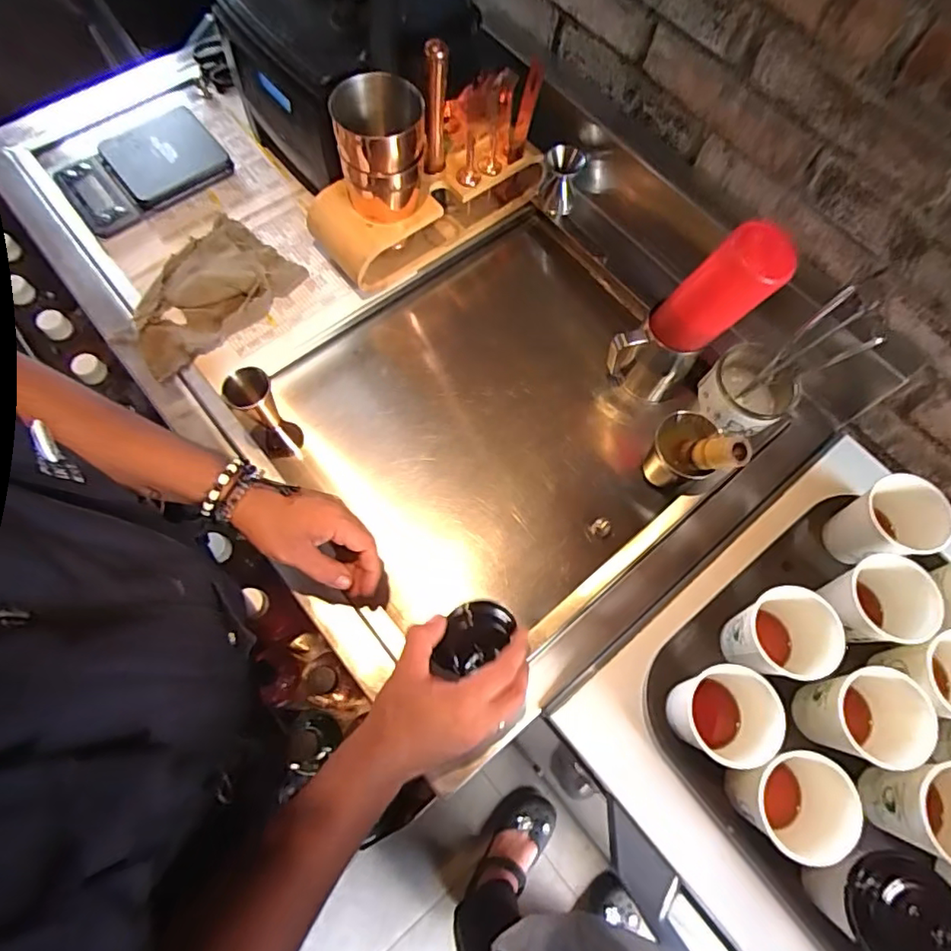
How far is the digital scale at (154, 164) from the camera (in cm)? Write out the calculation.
Opposite edges: (73, 207), (213, 135)
Actual span ≈ 19.8 cm
Span in the image = √((213 - 73)² + (207 - 135)²) = 157 px
Focal length ≈ 580 px
Depth = focal length × actual span / span in the image = 580 × 19.8 / 157 = 73.1 cm
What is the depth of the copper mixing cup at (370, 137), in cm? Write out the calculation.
Opposite edges: (366, 72), (399, 220)
Actual span ≈ 16.0 cm
Span in the image = √((399 - 366)² + (220 - 72)²) = 152 px
Depth = focal length × actual span / span in the image = 580 × 16.0 / 152 = 61.1 cm
